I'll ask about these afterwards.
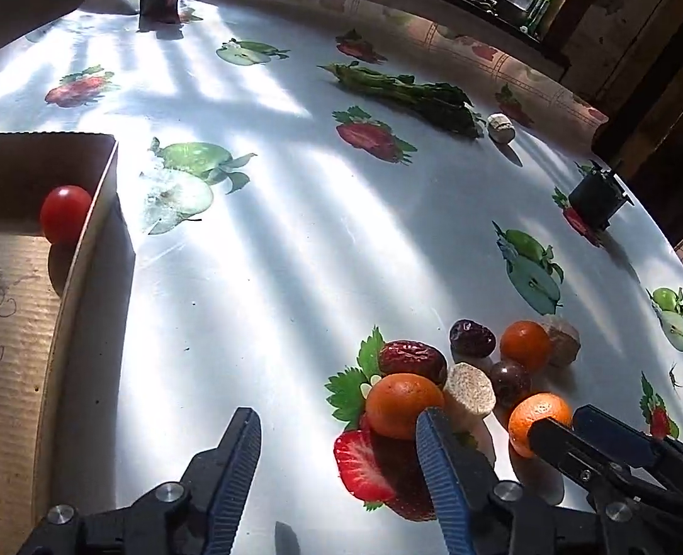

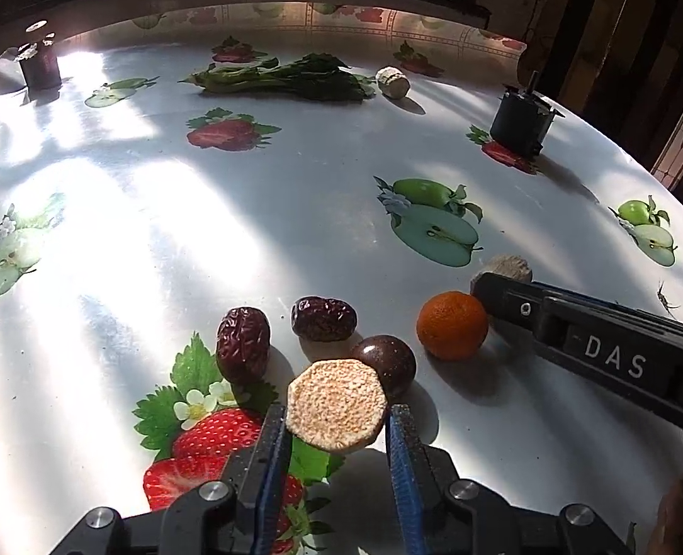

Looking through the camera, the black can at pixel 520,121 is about 13 in away.
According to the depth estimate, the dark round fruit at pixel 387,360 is 6 in from the camera.
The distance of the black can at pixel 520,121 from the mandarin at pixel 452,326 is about 12 in.
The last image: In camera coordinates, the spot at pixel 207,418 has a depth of 5 in.
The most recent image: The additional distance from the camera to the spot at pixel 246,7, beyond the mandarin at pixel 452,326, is 12 in.
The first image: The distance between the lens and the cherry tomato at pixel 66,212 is 6 in.
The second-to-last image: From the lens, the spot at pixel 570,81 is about 45 in away.
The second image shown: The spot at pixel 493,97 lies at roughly 20 in from the camera.
